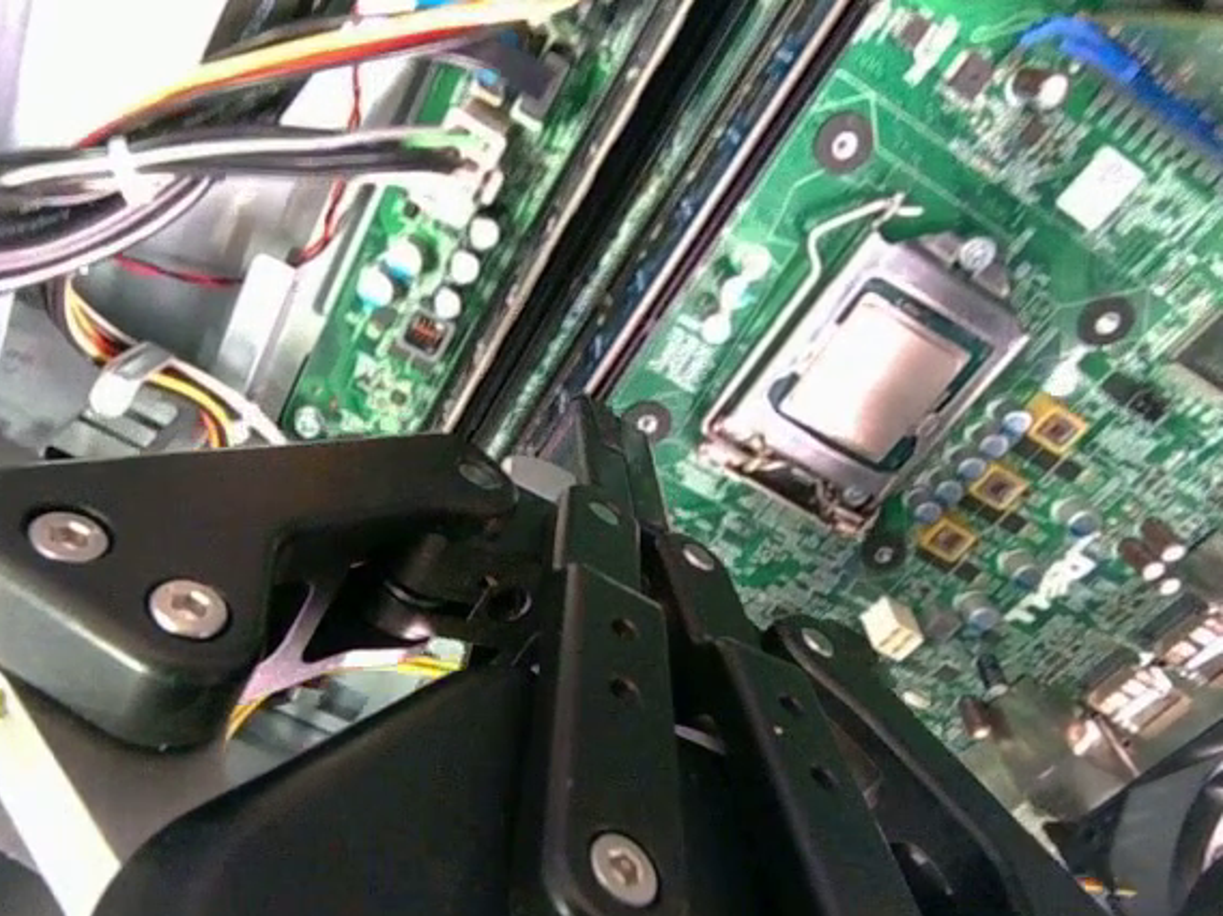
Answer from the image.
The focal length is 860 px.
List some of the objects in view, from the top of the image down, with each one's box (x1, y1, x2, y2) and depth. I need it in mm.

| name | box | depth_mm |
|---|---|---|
| green motherboard | [610, 0, 1223, 748] | 195 |
| green motherboard | [284, 0, 681, 439] | 195 |
| bundle of wires | [47, 277, 286, 447] | 203 |

